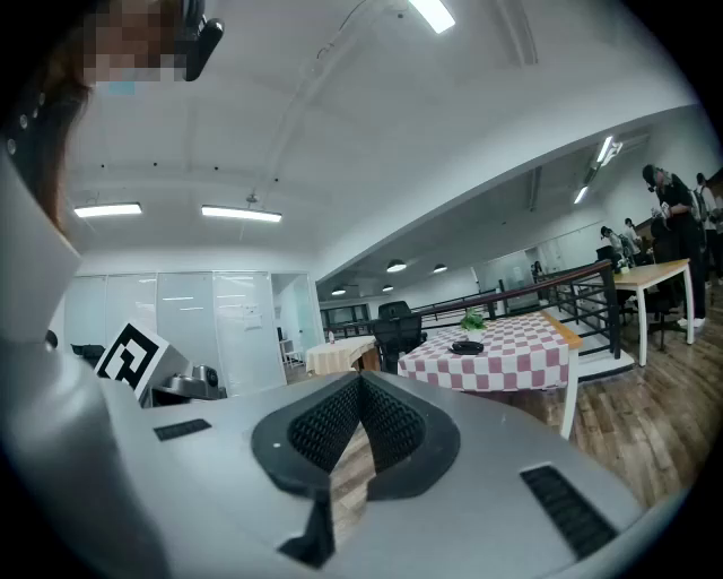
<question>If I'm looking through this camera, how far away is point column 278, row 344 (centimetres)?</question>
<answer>306.7cm.</answer>
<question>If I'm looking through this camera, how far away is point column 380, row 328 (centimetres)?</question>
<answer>167.0cm.</answer>
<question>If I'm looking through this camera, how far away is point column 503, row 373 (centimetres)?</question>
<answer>61.1cm.</answer>
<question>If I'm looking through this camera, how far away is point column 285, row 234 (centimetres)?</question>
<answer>370.9cm.</answer>
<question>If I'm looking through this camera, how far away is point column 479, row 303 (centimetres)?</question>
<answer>159.2cm.</answer>
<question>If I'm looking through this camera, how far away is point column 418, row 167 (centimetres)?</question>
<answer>200.2cm.</answer>
